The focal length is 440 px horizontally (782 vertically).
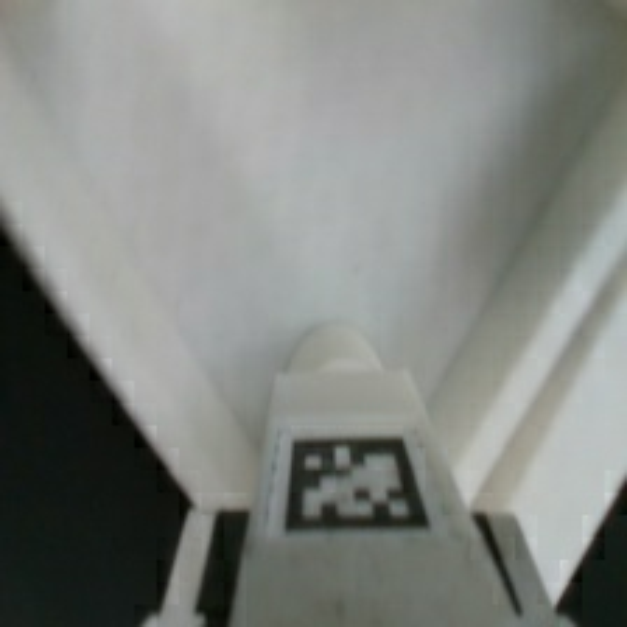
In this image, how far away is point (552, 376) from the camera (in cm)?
10.8

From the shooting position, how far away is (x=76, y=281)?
104mm

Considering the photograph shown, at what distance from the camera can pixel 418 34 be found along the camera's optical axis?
12.3 centimetres

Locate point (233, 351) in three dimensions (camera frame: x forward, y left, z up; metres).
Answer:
(0.130, 0.025, -0.007)

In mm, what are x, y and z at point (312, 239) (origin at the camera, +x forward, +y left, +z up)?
(128, 2, 11)

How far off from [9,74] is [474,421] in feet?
0.43

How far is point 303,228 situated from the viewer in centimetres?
12.7

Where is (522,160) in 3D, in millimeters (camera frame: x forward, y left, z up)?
(128, -59, 24)

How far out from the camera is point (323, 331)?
0.424 ft

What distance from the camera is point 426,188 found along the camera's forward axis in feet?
0.42

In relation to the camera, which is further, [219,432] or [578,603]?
[578,603]

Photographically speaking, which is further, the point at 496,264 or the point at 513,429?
the point at 496,264

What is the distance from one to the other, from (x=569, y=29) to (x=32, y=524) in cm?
17.6

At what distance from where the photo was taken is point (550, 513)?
0.11 meters

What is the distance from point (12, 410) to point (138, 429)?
3.6cm

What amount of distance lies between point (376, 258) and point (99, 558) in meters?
0.10

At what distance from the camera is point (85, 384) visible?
129 millimetres

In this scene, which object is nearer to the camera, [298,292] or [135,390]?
[135,390]

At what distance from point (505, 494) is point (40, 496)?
131 millimetres

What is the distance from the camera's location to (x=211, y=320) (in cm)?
12.9
